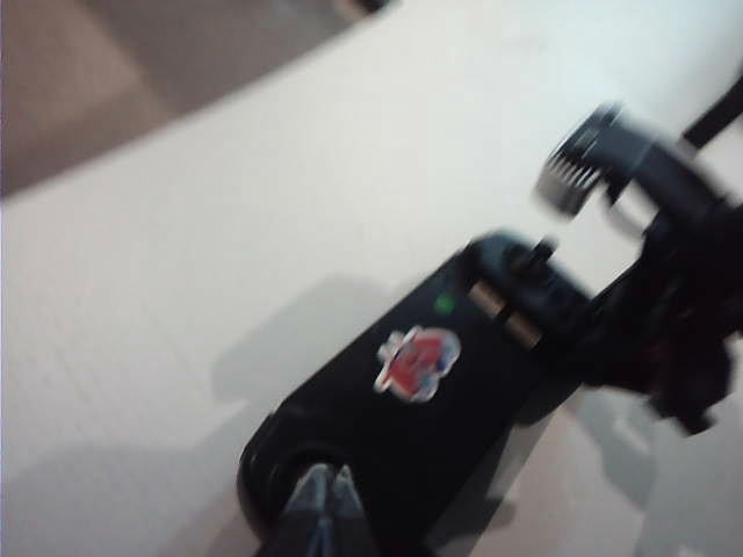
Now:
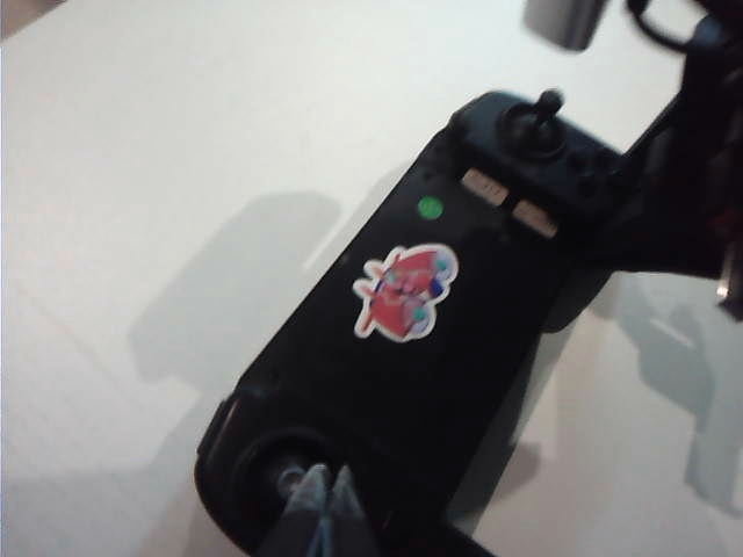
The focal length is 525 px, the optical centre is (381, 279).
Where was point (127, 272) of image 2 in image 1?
[212, 312]
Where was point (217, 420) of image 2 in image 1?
[264, 428]
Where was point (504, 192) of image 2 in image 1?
[502, 303]
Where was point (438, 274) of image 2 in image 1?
[444, 354]
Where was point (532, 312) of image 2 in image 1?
[511, 398]
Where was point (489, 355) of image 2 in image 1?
[473, 424]
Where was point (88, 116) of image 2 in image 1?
[207, 195]
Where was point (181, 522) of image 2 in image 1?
[216, 509]
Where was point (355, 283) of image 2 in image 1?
[381, 347]
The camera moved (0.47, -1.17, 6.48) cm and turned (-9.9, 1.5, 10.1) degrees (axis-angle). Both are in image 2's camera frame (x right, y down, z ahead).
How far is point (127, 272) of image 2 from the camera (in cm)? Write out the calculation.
In image 1: (212, 312)
Lens distortion: small
Without the rotation = (212, 312) rotated by (9.9, -1.5, -10.1) degrees = (197, 252)
Disparity in x = 197 - 127 = 70 px
Pixels from centre = 197 - 381 = -184 px
Depth = (focal length * move right - pixels from centre * move ahead) / disparity = (525 * 0.47 - (-184) * 6.48) / 70 = (246.75 - (-1192.32)) / 70 = 1439.07 / 70 = 20.6 cm
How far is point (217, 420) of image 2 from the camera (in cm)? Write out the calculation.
In image 1: (264, 428)
Lens distortion: small
Without the rotation = (264, 428) rotated by (9.9, -1.5, -10.1) degrees = (273, 353)
Disparity in y = 353 - 420 = -67 px
Pixels from centre = 353 - 279 = 74 px
Depth = (focal length * move down - pixels from centre * move ahead) / disparity = (525 * (-1.17) - 74 * 6.48) / (-67) = (-614.25 - 479.52) / (-67) = -1093.77 / (-67) = 16.3 cm
